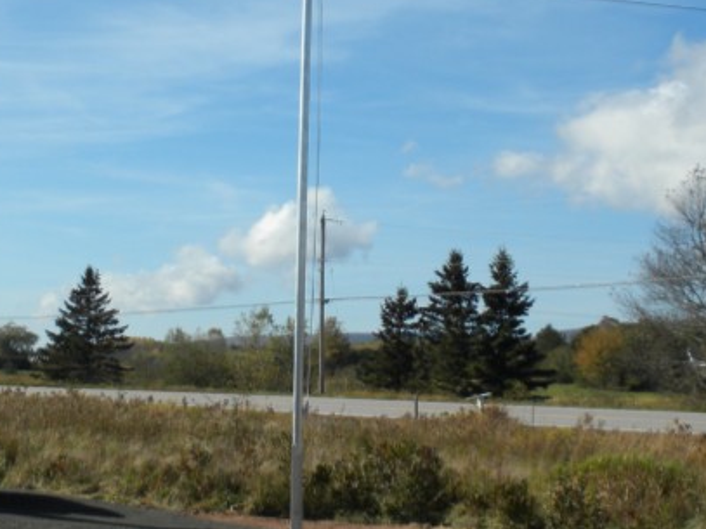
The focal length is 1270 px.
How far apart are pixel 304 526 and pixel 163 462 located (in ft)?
11.3

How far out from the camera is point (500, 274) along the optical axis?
69734 millimetres

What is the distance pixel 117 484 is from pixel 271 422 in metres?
6.41

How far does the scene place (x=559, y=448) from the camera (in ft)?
64.2

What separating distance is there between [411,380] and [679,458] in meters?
58.5

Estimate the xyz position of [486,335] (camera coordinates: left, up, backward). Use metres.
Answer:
(-7.07, -3.75, -68.30)

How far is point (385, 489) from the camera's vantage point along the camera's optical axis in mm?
15871

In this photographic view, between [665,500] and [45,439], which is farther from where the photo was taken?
[45,439]

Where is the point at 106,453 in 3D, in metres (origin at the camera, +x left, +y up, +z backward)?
(3.66, -2.80, -18.81)

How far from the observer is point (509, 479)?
16208 millimetres

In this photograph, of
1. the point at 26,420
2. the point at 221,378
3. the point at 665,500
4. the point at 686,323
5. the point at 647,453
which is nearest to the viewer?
the point at 665,500

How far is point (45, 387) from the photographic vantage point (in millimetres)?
48315

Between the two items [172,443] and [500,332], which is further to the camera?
[500,332]

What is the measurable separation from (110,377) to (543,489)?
61.8 m

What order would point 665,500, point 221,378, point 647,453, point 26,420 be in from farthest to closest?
point 221,378, point 26,420, point 647,453, point 665,500

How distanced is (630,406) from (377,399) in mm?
9144

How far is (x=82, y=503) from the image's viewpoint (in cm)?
1486

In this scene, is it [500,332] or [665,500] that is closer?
[665,500]

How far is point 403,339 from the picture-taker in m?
76.9

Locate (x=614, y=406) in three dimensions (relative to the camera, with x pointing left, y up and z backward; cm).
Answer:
(-912, -494, -4525)

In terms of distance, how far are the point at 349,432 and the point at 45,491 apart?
6.33m

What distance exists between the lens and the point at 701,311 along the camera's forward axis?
2154 inches

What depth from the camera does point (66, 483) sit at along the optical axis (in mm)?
17567
